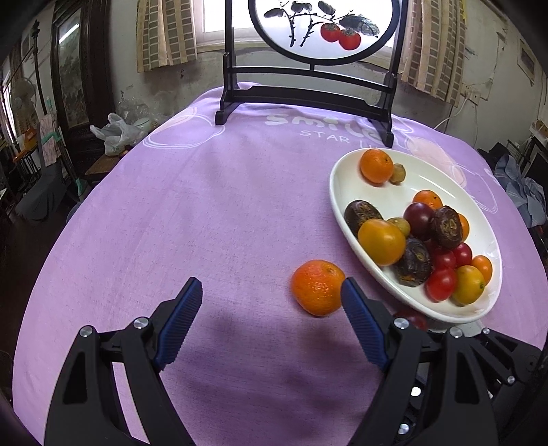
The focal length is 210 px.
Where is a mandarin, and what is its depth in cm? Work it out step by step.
Pixel: (318, 287)
Edge pixels: (312, 315), (320, 259)
Size in pixels = √((320 - 312)² + (315 - 259)²) = 57 px
Actual size ≈ 4.0 cm
Distance = focal length · actual size / size in pixels = 210 · 4.0 / 57 = 14.7 cm
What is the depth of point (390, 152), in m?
0.262
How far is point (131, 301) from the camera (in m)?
0.144
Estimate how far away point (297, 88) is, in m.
0.373
